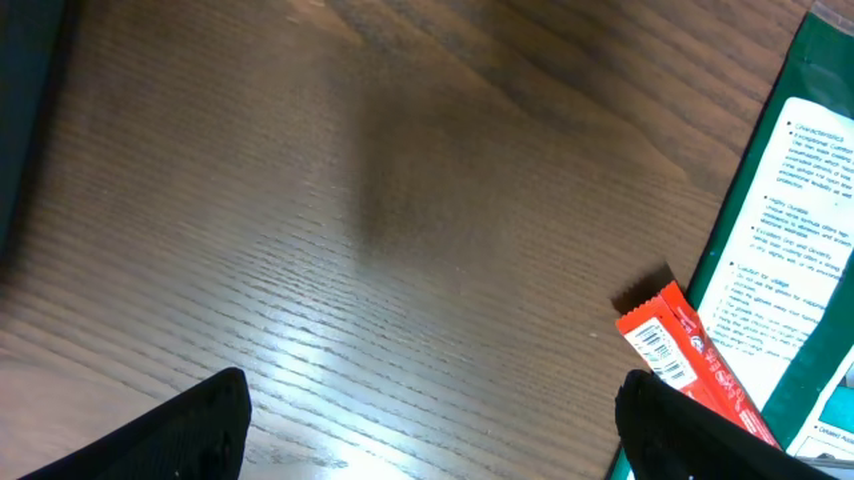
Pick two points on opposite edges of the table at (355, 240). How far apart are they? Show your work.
Actual size ≈ 30.8 cm
Edges: (23, 240), (706, 240)
Size in pixels = 706 − 23 = 683 px
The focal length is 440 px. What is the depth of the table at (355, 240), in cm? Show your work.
Depth = focal length × actual size ÷ size in pixels = 440 × 30.8 ÷ 683 = 19.8 cm
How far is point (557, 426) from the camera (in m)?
0.21
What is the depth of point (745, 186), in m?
0.20
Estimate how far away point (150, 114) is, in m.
0.18
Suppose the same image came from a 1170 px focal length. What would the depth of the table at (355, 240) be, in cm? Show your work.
Depth = focal length × actual size ÷ size in pixels = 1170 × 30.8 ÷ 683 = 52.8 cm
